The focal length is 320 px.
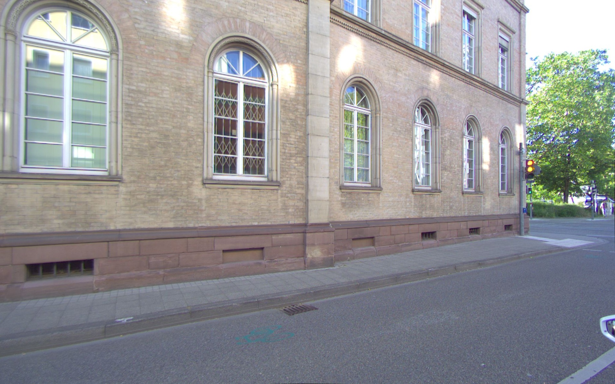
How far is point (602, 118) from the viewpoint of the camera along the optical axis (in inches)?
1041

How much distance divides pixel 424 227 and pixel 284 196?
5.34 meters

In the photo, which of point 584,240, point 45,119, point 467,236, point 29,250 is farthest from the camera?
point 584,240

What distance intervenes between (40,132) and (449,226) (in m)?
11.1

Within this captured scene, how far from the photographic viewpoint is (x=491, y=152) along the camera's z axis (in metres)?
13.0

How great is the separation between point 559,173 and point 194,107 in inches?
1844

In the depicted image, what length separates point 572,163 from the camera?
3757cm

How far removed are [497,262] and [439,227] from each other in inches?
95.0

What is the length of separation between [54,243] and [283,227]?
12.5ft

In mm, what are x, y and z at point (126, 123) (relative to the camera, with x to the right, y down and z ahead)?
(-3096, -1157, 5330)

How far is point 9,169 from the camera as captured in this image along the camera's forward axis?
462cm

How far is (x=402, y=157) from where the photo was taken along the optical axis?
9.38m

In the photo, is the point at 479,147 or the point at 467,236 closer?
the point at 467,236

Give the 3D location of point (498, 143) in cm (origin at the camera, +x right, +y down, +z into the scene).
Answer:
(834, -215, 1394)

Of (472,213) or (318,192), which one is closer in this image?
(318,192)

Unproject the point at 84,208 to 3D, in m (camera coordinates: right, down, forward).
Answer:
(-3.63, 0.22, 5.06)

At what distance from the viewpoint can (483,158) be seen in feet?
41.4

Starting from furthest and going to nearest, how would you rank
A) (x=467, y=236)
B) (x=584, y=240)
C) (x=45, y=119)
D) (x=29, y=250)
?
1. (x=584, y=240)
2. (x=467, y=236)
3. (x=45, y=119)
4. (x=29, y=250)

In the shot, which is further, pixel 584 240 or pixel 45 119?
pixel 584 240

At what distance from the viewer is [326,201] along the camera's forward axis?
7628 millimetres

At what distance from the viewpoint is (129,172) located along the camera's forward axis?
538 cm

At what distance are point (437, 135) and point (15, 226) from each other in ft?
35.3

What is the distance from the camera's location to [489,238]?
11.7m
